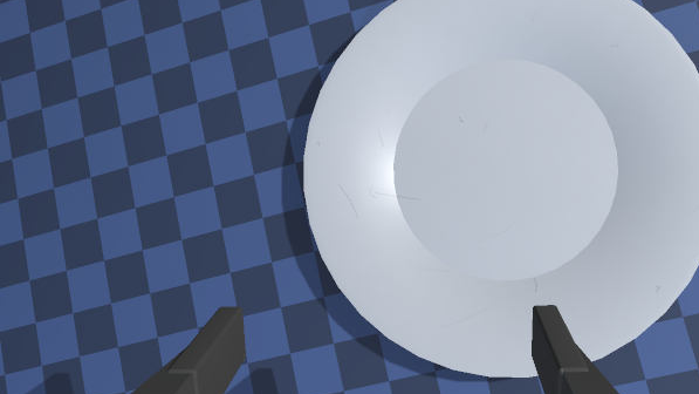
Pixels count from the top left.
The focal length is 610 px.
[request] How far laterally do the gripper fingers have to travel to be aligned with the plate at 512,167 (mm)?
[reply] right: 44 mm
[request] Along the approach axis only, how far from the fingertips to the plate at 512,167 (mm)?
[reply] 121 mm
[request] How far should the end effector advance along its axis to be level with the spot at 39,311 (mm)?
[reply] 140 mm
